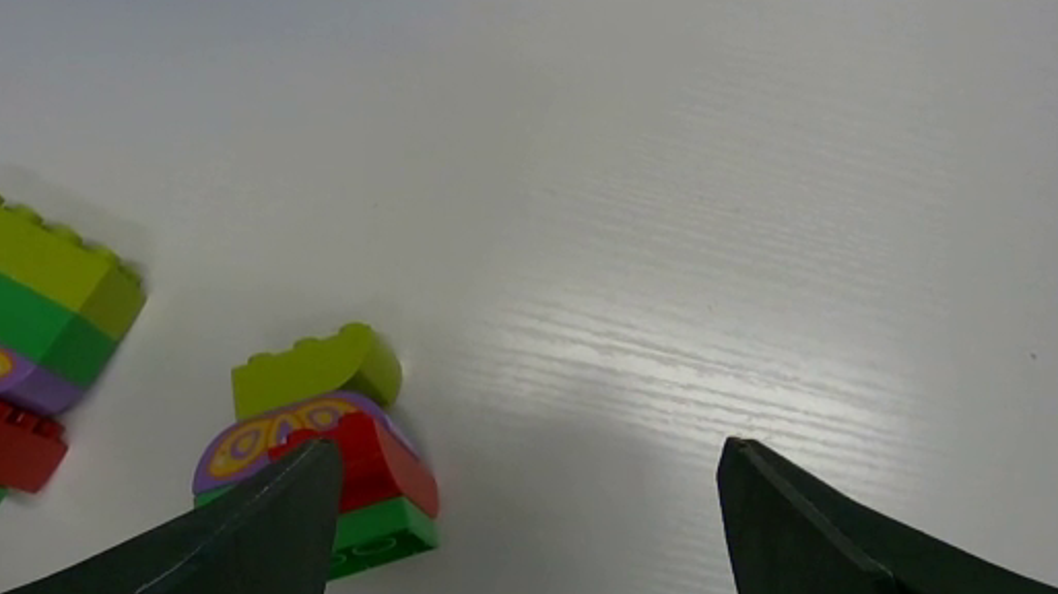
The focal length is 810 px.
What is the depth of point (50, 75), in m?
0.298
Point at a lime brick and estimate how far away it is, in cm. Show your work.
Position in the image: (40, 254)
Edges: (21, 280), (52, 225)
Apparent size = √((52 − 21)² + (280 − 225)²) = 63 px
Physical size ≈ 2.1 cm
Distance = focal length × physical size ÷ apparent size = 810 × 2.1 ÷ 63 = 27.0 cm
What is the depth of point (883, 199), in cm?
27.9
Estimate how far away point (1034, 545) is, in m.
0.268
